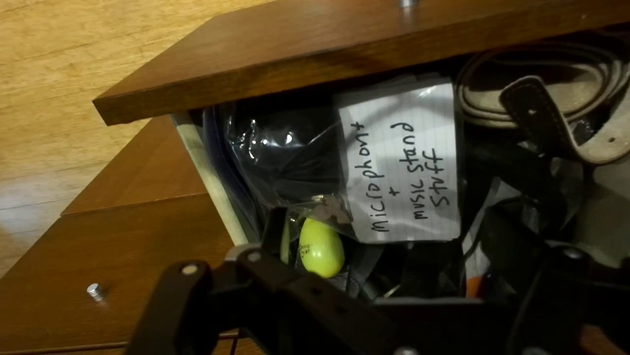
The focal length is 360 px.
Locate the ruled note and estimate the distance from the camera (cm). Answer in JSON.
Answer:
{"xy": [402, 172], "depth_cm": 24.5}

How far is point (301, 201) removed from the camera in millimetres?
260

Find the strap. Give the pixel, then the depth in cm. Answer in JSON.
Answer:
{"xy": [531, 104], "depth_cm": 22.5}

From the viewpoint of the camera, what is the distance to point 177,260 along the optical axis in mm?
416

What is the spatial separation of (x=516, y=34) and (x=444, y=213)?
0.439 ft

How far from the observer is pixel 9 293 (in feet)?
1.46

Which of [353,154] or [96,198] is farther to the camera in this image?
[96,198]

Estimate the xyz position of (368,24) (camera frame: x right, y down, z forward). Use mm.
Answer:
(27, -82, 191)

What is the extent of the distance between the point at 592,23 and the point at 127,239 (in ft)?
1.65

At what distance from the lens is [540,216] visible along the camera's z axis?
0.752ft

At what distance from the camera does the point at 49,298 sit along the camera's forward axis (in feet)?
1.36

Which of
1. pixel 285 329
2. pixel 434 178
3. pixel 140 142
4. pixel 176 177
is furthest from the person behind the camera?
pixel 140 142

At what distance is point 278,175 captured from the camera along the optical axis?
232mm

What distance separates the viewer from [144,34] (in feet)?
3.64

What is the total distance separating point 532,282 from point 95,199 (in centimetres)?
62.8

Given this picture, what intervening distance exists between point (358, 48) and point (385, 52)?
0.01m

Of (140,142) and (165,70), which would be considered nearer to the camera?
(165,70)

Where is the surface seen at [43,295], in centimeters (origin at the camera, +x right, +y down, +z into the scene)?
(-32.0, 13.5, 42.3)

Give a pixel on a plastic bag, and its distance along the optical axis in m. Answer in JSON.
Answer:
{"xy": [290, 142], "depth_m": 0.220}

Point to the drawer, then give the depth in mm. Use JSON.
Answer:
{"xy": [211, 180], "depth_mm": 245}

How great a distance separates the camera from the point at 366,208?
10.53 inches
